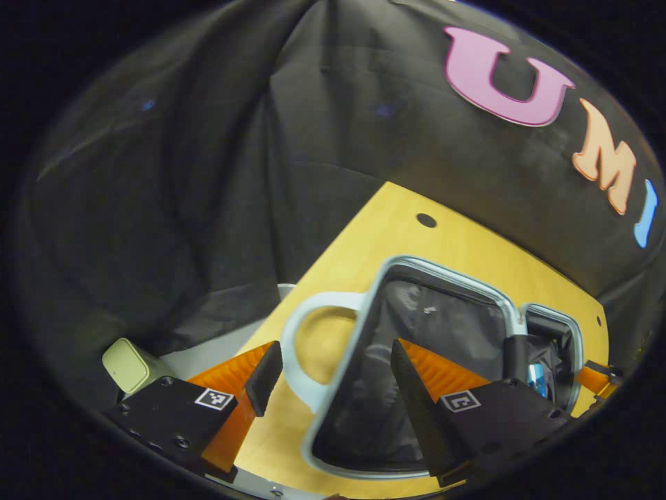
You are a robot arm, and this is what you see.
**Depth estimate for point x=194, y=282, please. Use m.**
0.654 meters

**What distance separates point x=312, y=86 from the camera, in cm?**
44.9 centimeters

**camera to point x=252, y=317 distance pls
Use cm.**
95.6 centimeters

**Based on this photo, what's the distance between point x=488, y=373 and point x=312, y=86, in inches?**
30.6 inches

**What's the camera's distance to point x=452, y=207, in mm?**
560 millimeters

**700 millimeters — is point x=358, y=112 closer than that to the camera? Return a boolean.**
true

